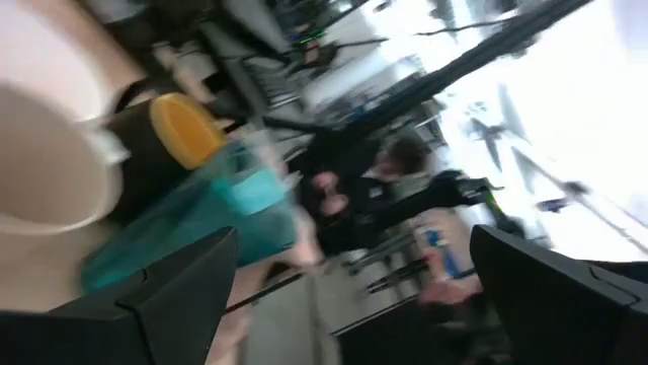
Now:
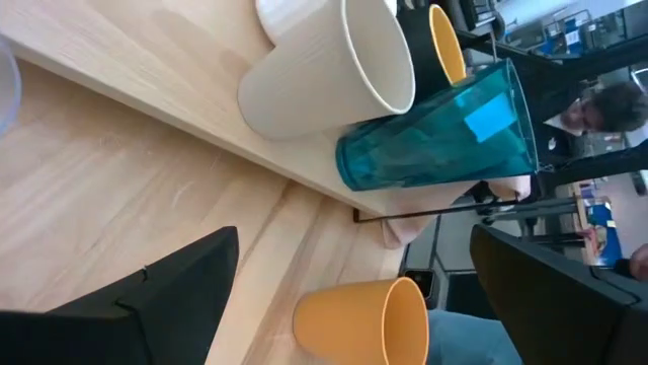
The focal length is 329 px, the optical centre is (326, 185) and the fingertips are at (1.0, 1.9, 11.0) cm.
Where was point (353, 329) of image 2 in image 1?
out of view
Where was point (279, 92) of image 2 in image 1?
out of view
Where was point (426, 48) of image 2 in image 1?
[156, 140]
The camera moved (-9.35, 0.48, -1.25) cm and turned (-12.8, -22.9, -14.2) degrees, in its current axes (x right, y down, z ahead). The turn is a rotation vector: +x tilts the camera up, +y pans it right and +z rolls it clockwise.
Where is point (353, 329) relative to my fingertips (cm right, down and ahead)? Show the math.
Match in image 1: out of view, so can't triangulate
Estimated depth ≈ 24.9 cm
Right of the camera = (x - centre x) × depth / focal length = (353 - 326) × 24.9 / 329 = 2.0 cm
Down from the camera = (y - centre y) × depth / focal length = (329 - 185) × 24.9 / 329 = 10.9 cm
From the fingertips = (right, down, depth) - fingertips = (2.0, 10.9, 24.9) - (1.0, 1.9, 11.0) = (1.0, 9.0, 13.9) cm
Between the fingers? no
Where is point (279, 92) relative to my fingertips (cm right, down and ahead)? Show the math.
Match in image 1: out of view, so can't triangulate
Estimated depth ≈ 20.9 cm
Right of the camera = (x - centre x) × depth / focal length = (279 - 326) × 20.9 / 329 = -3.0 cm
Down from the camera = (y - centre y) × depth / focal length = (92 - 185) × 20.9 / 329 = -5.9 cm
From the fingertips = (right, down, depth) - fingertips = (-3.0, -5.9, 20.9) - (1.0, 1.9, 11.0) = (-4.0, -7.8, 9.9) cm
Between the fingers? no
